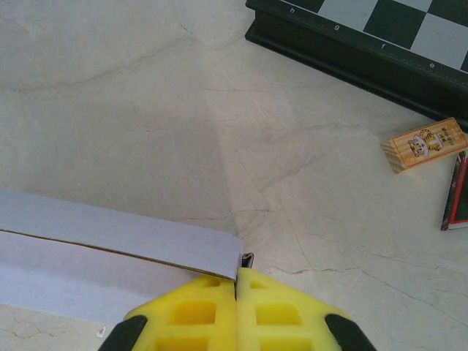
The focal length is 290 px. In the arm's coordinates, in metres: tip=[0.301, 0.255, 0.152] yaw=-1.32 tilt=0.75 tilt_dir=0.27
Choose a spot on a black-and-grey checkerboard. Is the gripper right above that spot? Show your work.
Black-and-grey checkerboard: pixel (429, 28)
Going straight down, the gripper lands at: (238, 272)
Gap right in the picture ≈ 0.158 m
Gap up in the picture ≈ 0.186 m
Picture right, in the arm's axes = (cos(yaw), sin(yaw)) = (cos(-1.32), sin(-1.32)) = (0.248, -0.969)
Picture up, in the arm's axes = (-sin(yaw), cos(yaw)) = (0.969, 0.248)
Move = gap right × picture right + gap up × picture up = 0.158 × (0.248, -0.969) + 0.186 × (0.969, 0.248) = (0.219, -0.107) m
New position = tip + move = (0.301, 0.255) + (0.219, -0.107) = (0.520, 0.148) m
Length of the move = √(0.219² + (-0.107)²) = 0.244 m
Lined up (within 0.02 m)? 0.244 ≥ 0.02, so no
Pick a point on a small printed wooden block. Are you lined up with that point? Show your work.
Small printed wooden block: pixel (441, 139)
Going straight down, the gripper lands at: (238, 272)
Gap right in the picture ≈ 0.169 m
Gap up in the picture ≈ 0.102 m
Picture right, in the arm's axes = (cos(yaw), sin(yaw)) = (cos(-1.32), sin(-1.32)) = (0.248, -0.969)
Picture up, in the arm's axes = (-sin(yaw), cos(yaw)) = (0.969, 0.248)
Move = gap right × picture right + gap up × picture up = 0.169 × (0.248, -0.969) + 0.102 × (0.969, 0.248) = (0.141, -0.138) m
New position = tip + move = (0.301, 0.255) + (0.141, -0.138) = (0.442, 0.117) m
Length of the move = √(0.141² + (-0.138)²) = 0.197 m
Lined up (within 0.02 m)? 0.197 ≥ 0.02, so no
